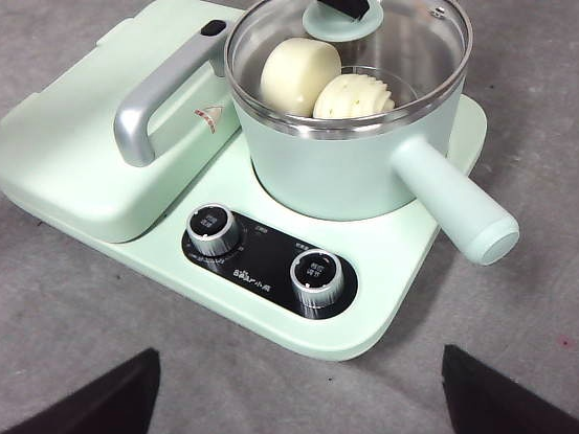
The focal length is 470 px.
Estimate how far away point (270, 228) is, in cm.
33.8
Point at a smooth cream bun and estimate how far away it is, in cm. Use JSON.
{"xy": [299, 76], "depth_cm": 32.1}
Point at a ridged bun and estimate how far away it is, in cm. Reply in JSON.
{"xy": [354, 96], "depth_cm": 30.6}
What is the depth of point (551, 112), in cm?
44.4
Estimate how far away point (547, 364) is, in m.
0.319
